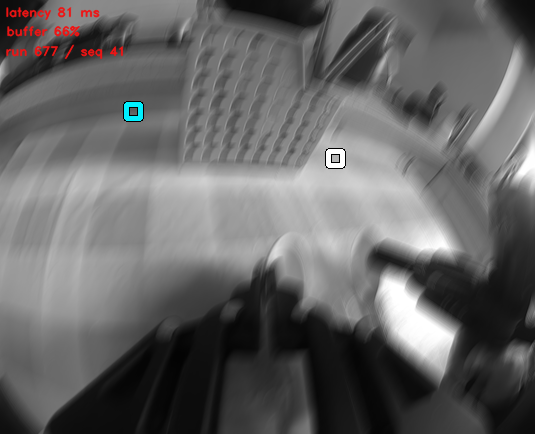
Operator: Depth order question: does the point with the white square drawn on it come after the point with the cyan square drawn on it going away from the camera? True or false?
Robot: True.
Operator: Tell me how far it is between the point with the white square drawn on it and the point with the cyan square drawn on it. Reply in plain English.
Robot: Best guess: 31.5 cm.
